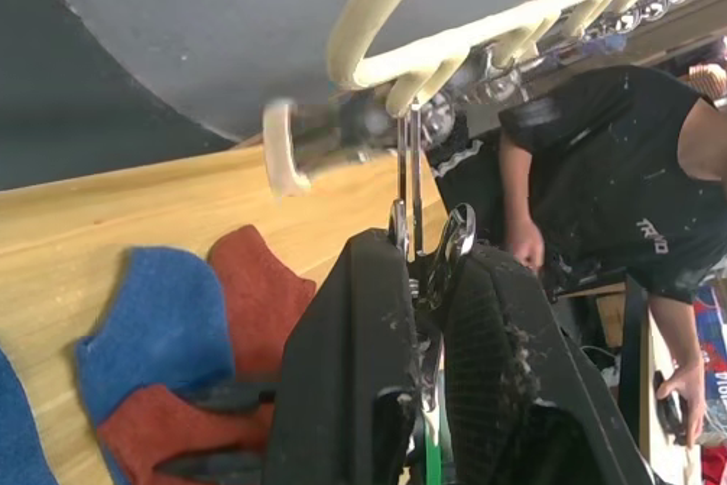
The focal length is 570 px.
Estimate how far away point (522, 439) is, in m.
0.064
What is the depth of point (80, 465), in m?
0.252
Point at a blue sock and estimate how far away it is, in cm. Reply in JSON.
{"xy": [164, 335], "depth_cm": 29.4}
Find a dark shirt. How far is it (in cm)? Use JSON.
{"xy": [613, 204], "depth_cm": 98.1}
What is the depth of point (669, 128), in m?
0.932
